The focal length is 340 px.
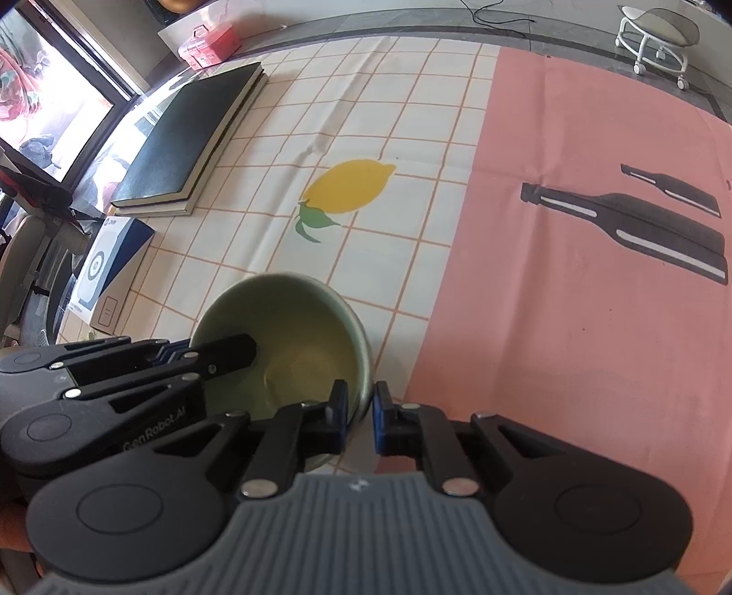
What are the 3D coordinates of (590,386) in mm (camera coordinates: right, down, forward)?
(127, 43, 156)

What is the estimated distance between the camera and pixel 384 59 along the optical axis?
296 millimetres

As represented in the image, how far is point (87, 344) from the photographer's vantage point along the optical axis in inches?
5.57

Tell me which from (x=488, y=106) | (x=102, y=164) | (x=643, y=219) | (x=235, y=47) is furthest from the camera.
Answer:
(x=102, y=164)

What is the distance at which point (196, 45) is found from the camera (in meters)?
1.212

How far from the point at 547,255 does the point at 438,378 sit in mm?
100

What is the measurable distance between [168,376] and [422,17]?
150.7 cm

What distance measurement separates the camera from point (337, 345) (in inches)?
6.45

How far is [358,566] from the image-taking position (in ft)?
0.126

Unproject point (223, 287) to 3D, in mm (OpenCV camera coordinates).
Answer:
(-105, -16, 249)

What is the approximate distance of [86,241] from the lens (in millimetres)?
894

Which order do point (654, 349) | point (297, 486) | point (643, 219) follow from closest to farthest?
1. point (297, 486)
2. point (654, 349)
3. point (643, 219)

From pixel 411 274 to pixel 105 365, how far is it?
0.181 m

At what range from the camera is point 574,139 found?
204 millimetres

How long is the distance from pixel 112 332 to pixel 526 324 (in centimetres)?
35.8

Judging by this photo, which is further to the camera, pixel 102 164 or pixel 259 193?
pixel 102 164

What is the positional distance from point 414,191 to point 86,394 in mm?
224

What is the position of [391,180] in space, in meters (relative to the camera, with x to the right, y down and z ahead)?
(0.022, -0.092, 0.235)

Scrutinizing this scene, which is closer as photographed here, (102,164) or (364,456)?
(364,456)

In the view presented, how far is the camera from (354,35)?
41.07 inches

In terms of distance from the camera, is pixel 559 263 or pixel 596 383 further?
pixel 559 263

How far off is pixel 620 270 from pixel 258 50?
5.729 ft

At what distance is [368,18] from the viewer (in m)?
1.081
